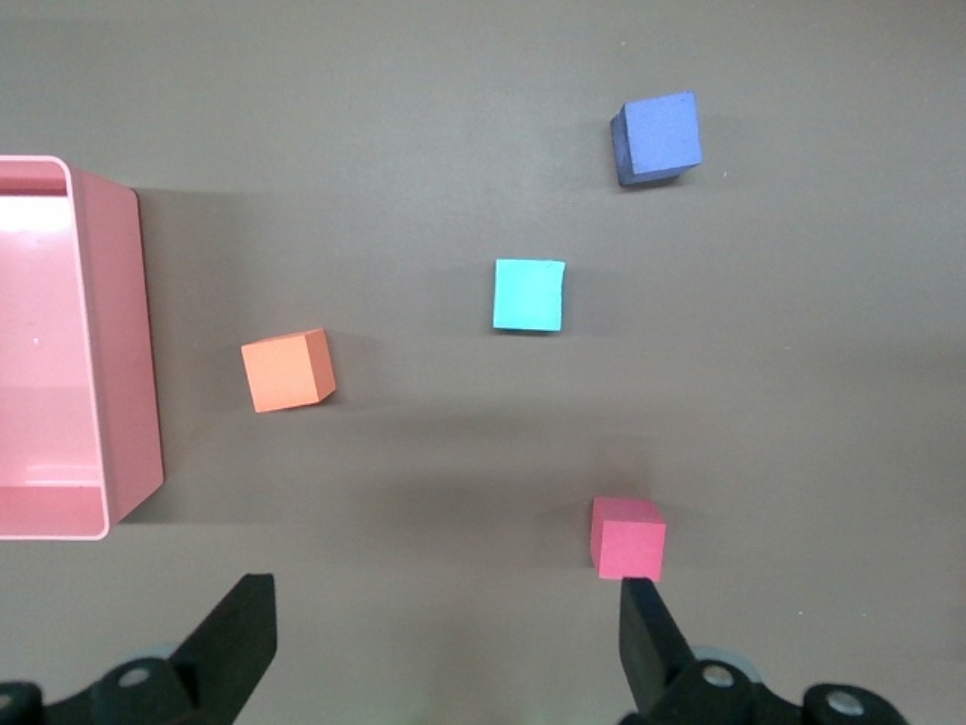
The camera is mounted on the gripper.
how wide would u say the block near (290, 373) is
Report lengths in cm. Format: JSON
Answer: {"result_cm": 7.7}
